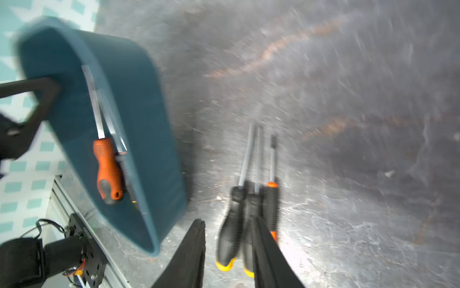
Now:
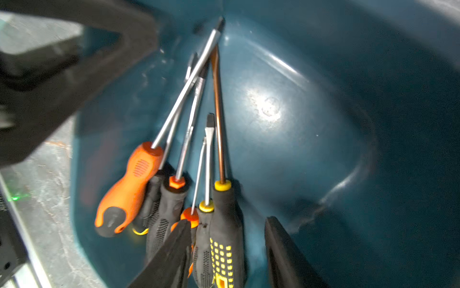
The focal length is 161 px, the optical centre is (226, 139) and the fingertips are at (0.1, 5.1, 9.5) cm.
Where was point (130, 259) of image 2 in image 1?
[133, 216]
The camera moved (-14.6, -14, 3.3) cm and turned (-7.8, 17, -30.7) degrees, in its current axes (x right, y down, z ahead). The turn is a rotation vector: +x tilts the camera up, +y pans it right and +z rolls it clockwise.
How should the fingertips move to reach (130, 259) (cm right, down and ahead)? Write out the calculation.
In image 1: (133, 216)
Lens distortion: small
With the camera's turn undone = (133, 216) rotated by (7.8, -17, 30.7) degrees = (30, 124)
Disparity in y = 124 − 259 = -135 px
Pixels from centre = 124 − 139 = -15 px
Depth = (focal length × move down − pixels from centre × move ahead) ÷ disparity = (161 × (-14) − (-15) × 3.3) ÷ (-135) = (-2254 − (-49.5)) ÷ (-135) = -2204.5 ÷ (-135) = 16.3 cm
Right of the camera ≈ -9.8 cm
Down from the camera ≈ 11.3 cm
From the fingertips = (right, down, depth) − fingertips = (-9.8, 11.3, 16.3) − (0.1, 5.1, 9.5) = (-9.9, 6.2, 6.8) cm
Would closing now pinch that exact spot? no
